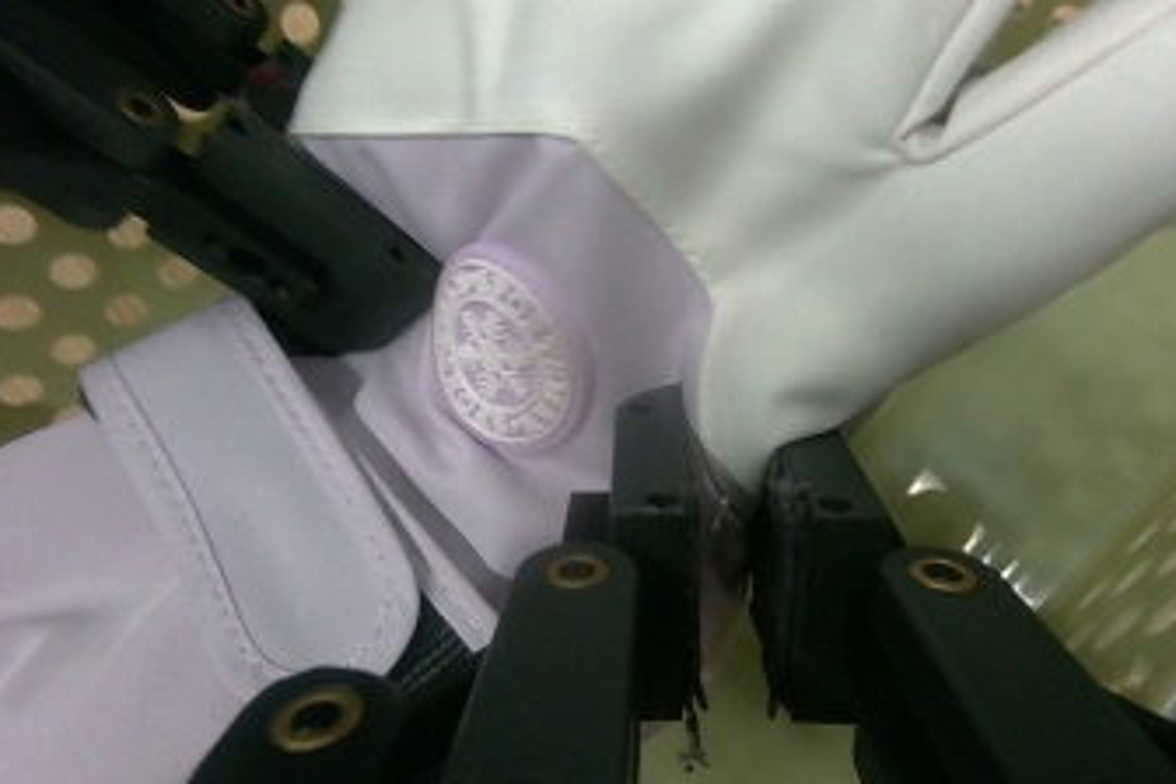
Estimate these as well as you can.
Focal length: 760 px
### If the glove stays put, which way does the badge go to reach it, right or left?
right

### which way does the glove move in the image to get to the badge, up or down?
down

